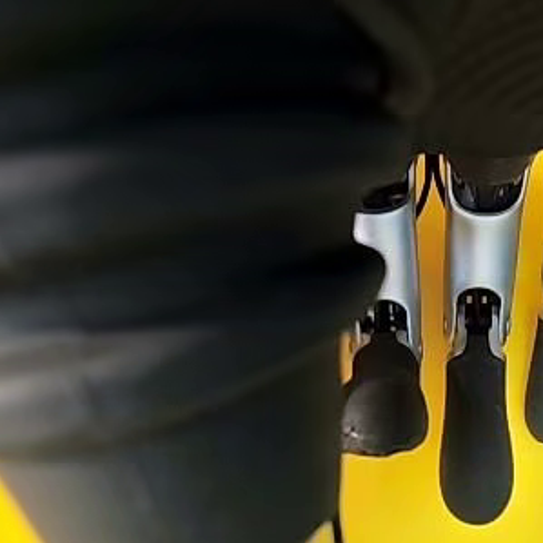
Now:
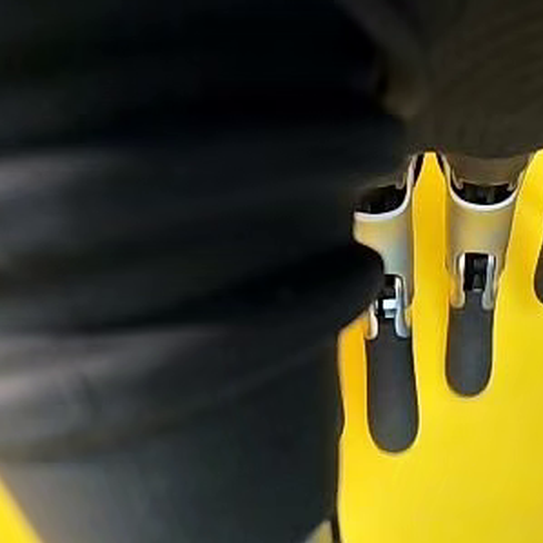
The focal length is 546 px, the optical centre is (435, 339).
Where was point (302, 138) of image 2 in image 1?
on the gripper
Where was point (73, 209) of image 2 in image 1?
on the gripper
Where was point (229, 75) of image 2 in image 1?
on the gripper
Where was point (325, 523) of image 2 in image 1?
on the gripper
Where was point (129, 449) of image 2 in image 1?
on the gripper
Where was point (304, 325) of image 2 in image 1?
on the gripper
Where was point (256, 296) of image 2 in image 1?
on the gripper
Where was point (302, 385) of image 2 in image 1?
on the gripper
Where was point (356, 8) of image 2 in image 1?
on the gripper
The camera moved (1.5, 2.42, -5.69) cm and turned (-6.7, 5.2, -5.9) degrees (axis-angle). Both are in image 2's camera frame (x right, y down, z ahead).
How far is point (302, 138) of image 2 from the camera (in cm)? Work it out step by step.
Match in image 1: it moves with the camera, so can't triangulate
Estimated depth: about 4.9 cm
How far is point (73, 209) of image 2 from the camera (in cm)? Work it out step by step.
Match in image 1: it moves with the camera, so can't triangulate
Estimated depth: about 4.1 cm
